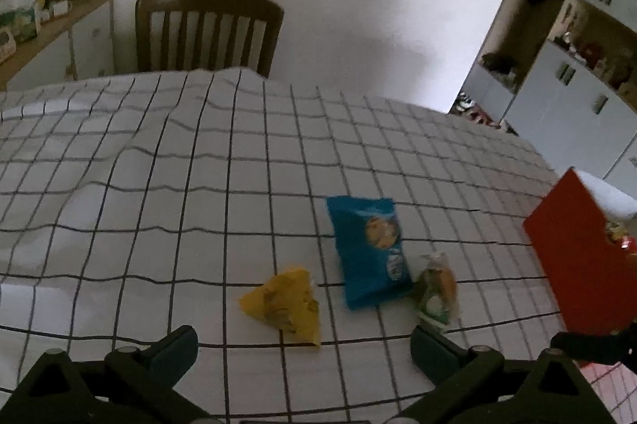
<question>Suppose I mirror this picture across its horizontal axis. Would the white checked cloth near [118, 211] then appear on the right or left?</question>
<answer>Left.</answer>
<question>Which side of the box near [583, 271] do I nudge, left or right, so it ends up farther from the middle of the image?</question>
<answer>Left.</answer>
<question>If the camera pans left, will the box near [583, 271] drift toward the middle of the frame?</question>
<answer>No.</answer>
